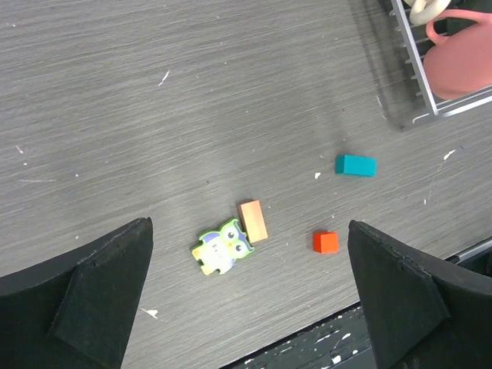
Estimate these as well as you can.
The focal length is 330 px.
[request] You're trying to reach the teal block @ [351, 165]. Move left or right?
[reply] right
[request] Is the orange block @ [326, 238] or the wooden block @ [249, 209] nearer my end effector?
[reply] the wooden block
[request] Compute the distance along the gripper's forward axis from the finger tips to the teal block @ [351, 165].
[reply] 23.2cm
